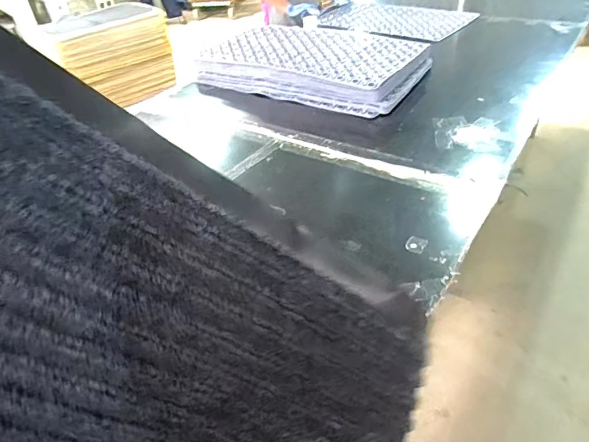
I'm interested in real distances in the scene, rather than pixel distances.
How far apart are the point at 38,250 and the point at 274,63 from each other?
4.680 feet

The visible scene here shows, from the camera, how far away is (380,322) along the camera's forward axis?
0.277 meters

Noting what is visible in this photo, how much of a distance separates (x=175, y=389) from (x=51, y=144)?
0.136 m

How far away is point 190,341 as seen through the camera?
0.748 feet

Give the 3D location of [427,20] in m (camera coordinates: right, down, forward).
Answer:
(0.654, -0.989, 2.118)

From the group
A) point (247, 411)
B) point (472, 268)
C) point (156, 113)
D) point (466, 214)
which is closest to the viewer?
point (247, 411)

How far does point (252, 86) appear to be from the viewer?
157.0cm

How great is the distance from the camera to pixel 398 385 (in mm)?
285

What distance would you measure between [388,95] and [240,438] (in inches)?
50.05

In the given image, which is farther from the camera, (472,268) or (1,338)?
(472,268)

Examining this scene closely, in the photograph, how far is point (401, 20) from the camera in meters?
2.150

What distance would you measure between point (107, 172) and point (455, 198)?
928 millimetres

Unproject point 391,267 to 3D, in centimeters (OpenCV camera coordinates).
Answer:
(18.9, 9.1, 83.7)

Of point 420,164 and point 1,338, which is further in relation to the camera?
point 420,164

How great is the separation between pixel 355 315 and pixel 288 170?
0.847 m

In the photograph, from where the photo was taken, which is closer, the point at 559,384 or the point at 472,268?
the point at 559,384

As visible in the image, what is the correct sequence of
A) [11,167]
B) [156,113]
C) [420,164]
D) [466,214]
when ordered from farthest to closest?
[156,113] > [420,164] > [466,214] > [11,167]

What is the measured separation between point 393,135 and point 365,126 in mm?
101

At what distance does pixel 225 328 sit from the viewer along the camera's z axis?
0.771ft

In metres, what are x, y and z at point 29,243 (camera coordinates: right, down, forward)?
(-0.117, 0.010, 0.189)

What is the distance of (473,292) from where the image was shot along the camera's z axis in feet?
7.371

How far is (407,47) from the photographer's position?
1.540 meters

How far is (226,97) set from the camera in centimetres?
162.7
